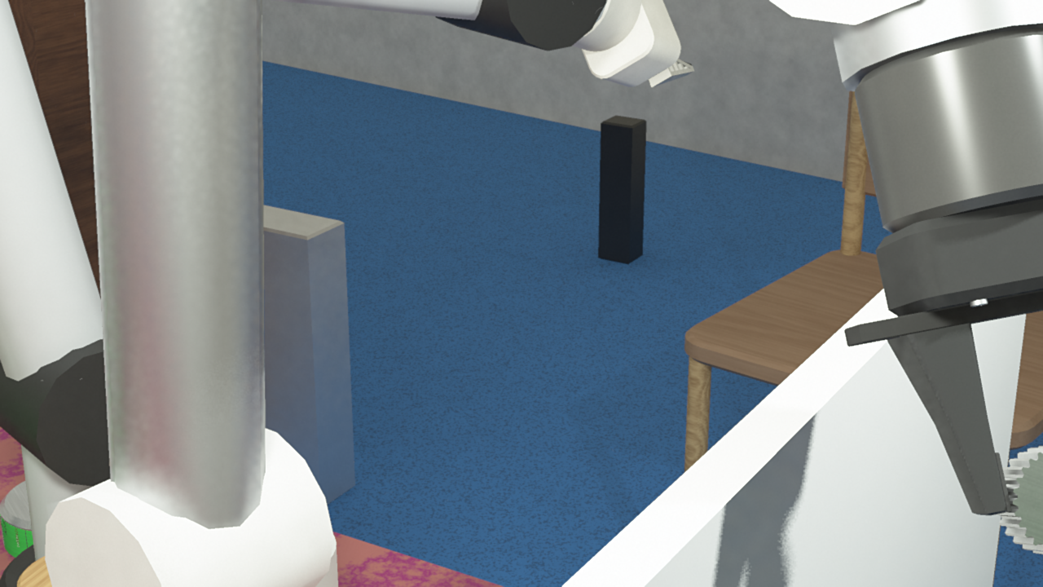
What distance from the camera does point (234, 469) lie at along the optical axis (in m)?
0.758

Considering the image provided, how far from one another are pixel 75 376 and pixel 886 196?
583mm

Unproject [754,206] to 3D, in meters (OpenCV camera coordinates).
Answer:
(0.564, -0.210, 3.886)

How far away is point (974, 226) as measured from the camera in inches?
18.82

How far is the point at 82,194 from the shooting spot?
2.259 metres

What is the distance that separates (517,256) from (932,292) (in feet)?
10.125

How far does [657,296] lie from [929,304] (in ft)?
9.379

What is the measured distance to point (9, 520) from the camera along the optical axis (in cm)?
109.9

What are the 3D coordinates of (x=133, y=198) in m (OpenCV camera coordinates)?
(-0.167, -0.041, 0.693)

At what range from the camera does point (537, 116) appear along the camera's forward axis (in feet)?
15.237

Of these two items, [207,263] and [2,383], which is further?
[2,383]

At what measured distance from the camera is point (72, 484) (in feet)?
3.211

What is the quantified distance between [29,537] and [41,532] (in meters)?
0.101

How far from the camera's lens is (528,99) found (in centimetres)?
464.6

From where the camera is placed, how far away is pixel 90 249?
2.291 metres

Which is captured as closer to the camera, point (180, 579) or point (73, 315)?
point (180, 579)

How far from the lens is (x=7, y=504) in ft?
3.655

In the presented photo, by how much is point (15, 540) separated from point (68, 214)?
0.285 m

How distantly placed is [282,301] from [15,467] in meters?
1.158

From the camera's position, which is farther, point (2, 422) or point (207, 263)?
point (2, 422)

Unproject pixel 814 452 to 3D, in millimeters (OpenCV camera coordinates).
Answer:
(105, 57, 577)
